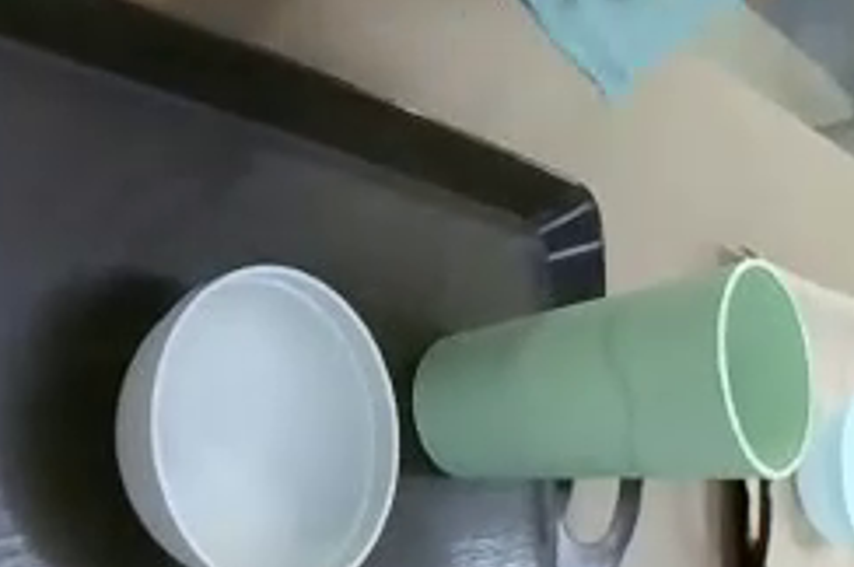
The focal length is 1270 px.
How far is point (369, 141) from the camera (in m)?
0.59
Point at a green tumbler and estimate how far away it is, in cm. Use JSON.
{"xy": [677, 379], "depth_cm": 49.6}
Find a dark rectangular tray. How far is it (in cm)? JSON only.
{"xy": [99, 152], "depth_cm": 45.7}
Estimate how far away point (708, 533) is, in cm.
88.2
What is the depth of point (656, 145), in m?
0.92
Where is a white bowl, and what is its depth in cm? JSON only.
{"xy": [257, 432], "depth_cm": 47.7}
